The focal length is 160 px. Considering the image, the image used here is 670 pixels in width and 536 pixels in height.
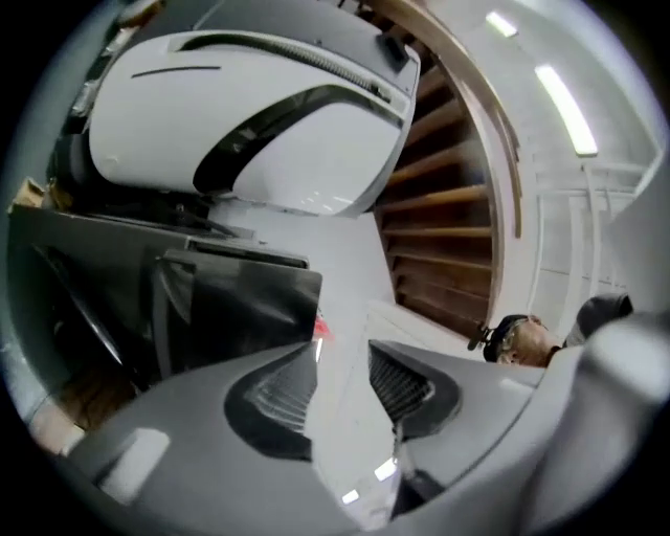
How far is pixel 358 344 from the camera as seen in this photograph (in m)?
2.731

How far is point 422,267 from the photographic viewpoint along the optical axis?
4.960ft

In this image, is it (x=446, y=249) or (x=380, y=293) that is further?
(x=380, y=293)

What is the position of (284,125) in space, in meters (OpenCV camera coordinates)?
(-0.100, -0.268, 0.232)

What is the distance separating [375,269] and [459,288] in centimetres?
96.2

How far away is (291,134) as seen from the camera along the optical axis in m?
0.249

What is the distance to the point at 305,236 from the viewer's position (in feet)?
4.971

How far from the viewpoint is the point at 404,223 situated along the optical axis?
56.66 inches

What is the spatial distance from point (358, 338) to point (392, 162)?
2851 millimetres

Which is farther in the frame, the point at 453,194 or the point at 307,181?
the point at 453,194

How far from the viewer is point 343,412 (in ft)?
8.555

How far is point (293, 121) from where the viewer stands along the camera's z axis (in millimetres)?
234

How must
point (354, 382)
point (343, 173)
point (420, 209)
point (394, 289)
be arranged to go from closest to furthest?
point (343, 173)
point (420, 209)
point (394, 289)
point (354, 382)

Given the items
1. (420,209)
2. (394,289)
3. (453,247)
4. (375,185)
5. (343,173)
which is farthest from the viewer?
(394,289)

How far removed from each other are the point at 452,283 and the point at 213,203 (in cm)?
222.3

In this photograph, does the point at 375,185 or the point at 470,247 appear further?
the point at 470,247

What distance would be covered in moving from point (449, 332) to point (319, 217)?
173.3 centimetres

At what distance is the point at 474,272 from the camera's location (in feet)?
3.388

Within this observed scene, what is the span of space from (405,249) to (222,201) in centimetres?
183.6

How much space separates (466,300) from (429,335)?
0.510 metres

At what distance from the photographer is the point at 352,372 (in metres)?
2.699

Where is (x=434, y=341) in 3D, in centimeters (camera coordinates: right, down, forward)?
(97.1, 75.2, 134.0)

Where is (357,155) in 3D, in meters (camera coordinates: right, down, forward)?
(0.046, -0.250, 0.312)
